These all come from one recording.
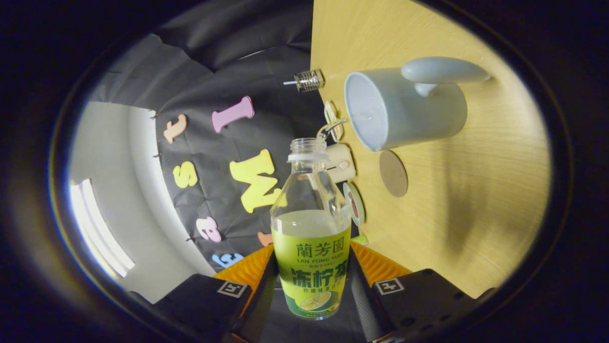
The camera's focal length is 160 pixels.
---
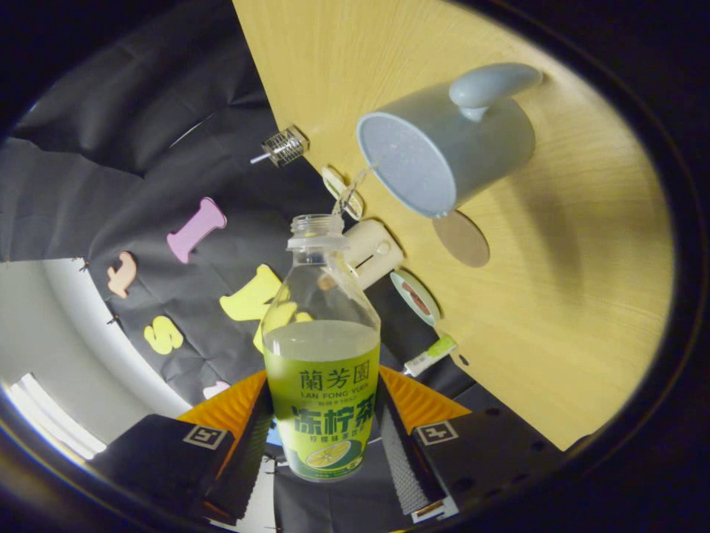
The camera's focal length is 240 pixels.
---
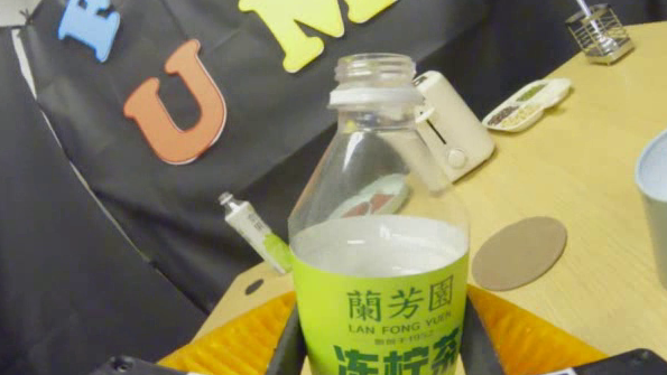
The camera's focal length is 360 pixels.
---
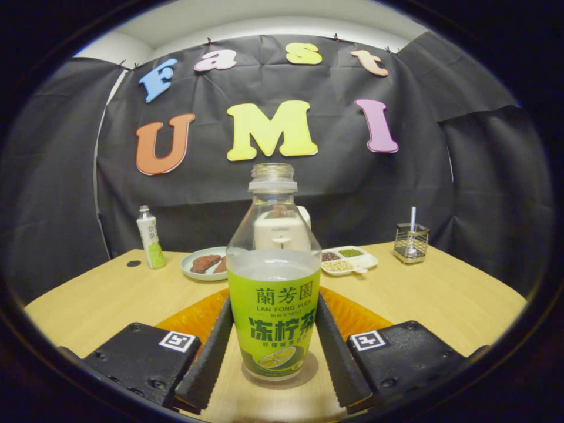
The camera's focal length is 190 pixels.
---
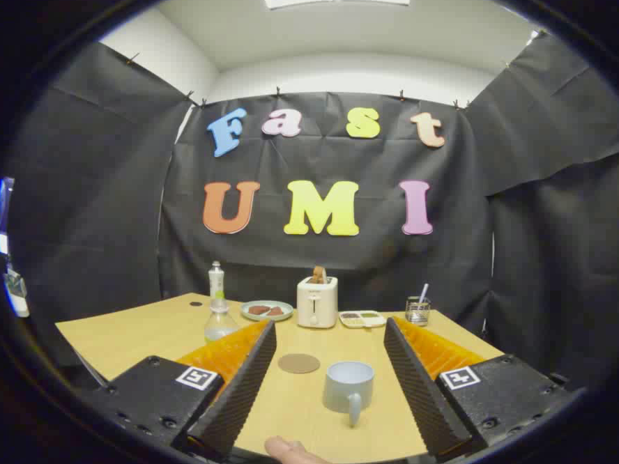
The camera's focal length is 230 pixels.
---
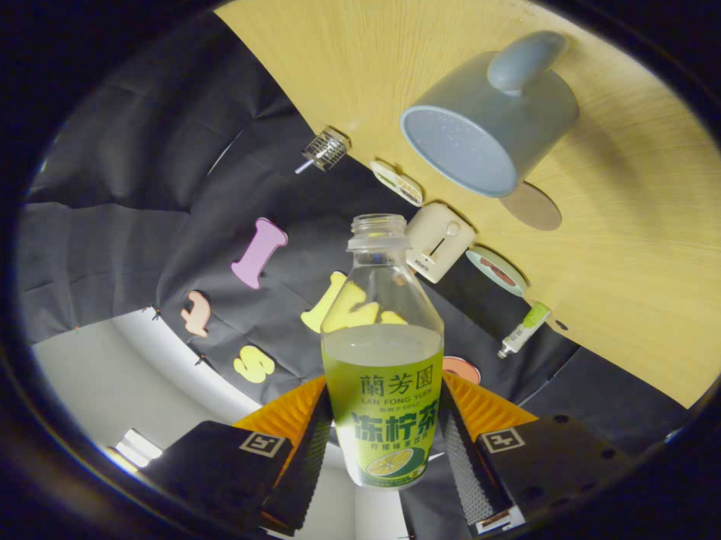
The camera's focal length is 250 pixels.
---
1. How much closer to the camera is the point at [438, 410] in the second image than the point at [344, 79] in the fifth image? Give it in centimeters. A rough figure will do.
109 centimeters
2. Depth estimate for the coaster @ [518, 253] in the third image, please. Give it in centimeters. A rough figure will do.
roughly 29 centimeters
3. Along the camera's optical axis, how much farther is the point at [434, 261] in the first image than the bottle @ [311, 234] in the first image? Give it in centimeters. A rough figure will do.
roughly 7 centimeters
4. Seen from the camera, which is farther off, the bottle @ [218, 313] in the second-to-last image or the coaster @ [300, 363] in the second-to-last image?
the coaster
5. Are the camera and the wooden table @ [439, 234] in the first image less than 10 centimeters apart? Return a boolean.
false
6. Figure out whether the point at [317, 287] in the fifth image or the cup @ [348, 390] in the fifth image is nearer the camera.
the cup @ [348, 390] in the fifth image
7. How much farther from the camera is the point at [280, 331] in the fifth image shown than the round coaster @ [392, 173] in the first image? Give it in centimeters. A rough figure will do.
31 centimeters
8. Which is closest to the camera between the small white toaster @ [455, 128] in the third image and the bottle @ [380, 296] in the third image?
the bottle
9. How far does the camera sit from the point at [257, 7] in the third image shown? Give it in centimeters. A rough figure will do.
roughly 77 centimeters
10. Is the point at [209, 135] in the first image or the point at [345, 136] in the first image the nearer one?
the point at [345, 136] in the first image
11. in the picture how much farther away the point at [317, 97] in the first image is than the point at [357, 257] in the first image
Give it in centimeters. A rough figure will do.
roughly 63 centimeters
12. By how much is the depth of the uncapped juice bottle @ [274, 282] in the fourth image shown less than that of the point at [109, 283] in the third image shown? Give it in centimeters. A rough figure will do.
70 centimeters
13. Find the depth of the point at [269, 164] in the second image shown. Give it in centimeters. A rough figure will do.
roughly 72 centimeters
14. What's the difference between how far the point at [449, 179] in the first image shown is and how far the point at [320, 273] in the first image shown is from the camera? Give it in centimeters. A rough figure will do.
roughly 5 centimeters
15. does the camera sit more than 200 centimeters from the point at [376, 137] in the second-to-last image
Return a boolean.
false
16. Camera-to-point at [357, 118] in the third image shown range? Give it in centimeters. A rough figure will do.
roughly 11 centimeters
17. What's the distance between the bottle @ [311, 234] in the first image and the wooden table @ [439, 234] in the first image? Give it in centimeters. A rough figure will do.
roughly 22 centimeters
